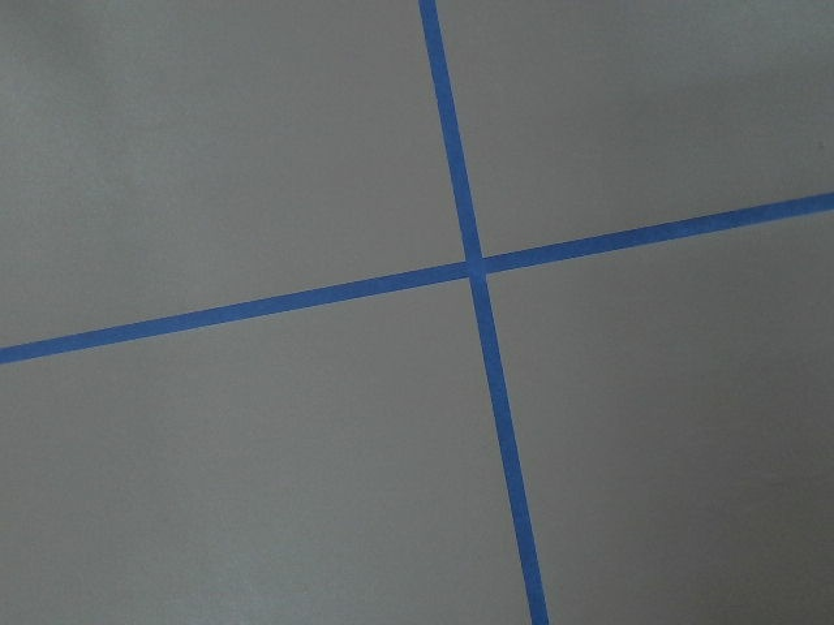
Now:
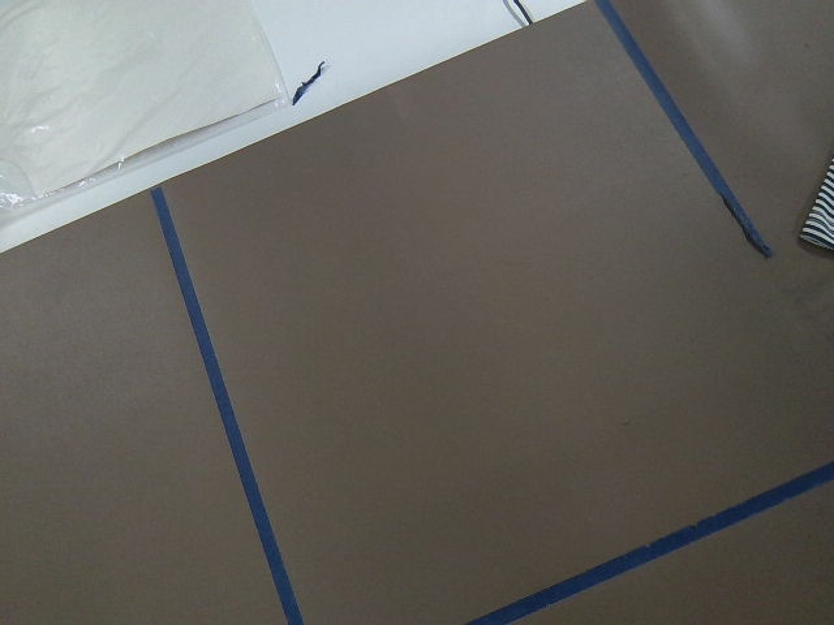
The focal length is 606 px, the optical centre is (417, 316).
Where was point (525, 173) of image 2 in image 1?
out of view
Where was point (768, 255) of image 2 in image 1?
out of view
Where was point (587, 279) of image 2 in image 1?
out of view
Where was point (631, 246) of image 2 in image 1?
out of view
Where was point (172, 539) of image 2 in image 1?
[328, 79]
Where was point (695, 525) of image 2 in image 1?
out of view
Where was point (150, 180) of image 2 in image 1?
out of view
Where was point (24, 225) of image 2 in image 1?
out of view
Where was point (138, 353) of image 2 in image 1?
out of view
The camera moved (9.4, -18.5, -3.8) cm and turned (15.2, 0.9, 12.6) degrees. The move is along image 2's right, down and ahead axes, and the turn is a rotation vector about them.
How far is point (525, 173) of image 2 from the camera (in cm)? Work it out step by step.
Match in image 1: out of view, so can't triangulate
Depth by eye ≈ 47.0 cm
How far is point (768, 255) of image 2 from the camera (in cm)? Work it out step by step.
Match in image 1: out of view, so can't triangulate
Depth by eye ≈ 43.5 cm
